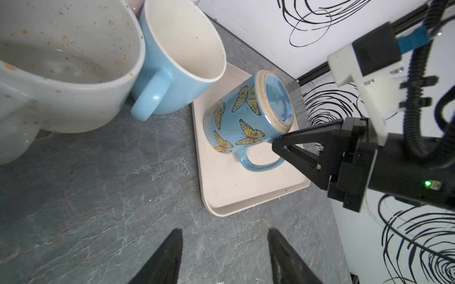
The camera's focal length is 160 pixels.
Q: To swap the places of the handle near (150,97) and the mug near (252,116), which way in the image must the mug move, left or right?
A: left
Q: If I add a logo on one half, which half keeps it off the handle, right or left?
A: right
